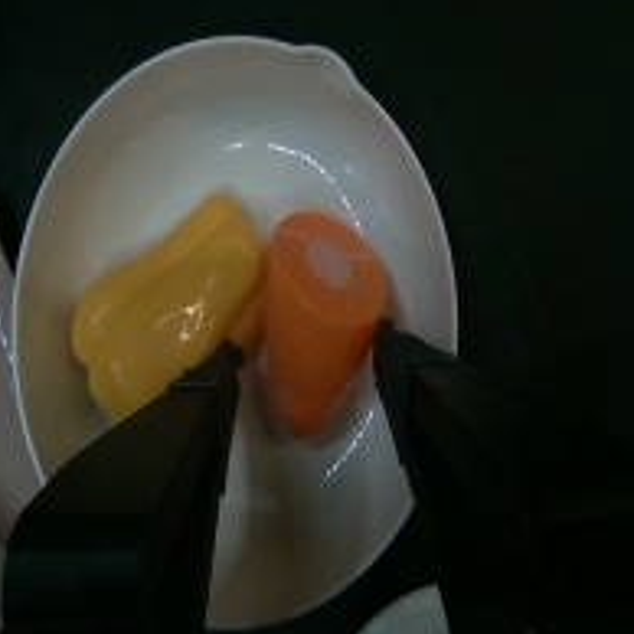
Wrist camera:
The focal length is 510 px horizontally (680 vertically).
Subtracting the depth of the spot at pixel column 116, row 553 from that of the spot at pixel column 612, row 21 gives 9.5 cm.
In this image, the depth of the spot at pixel column 488, row 295 is roughly 16.5 cm.
By my estimate, the spot at pixel column 488, row 197 is 16.4 cm from the camera.
Along the camera's viewing axis, the spot at pixel column 622, row 102 is 16.5 cm out.
distance from the spot at pixel column 488, row 197 to the spot at pixel column 116, row 553 is roughly 13.6 cm
From the lens, the spot at pixel column 619, row 89 is about 16.5 cm away.
The depth of the spot at pixel column 207, row 17 is 16.0 cm.
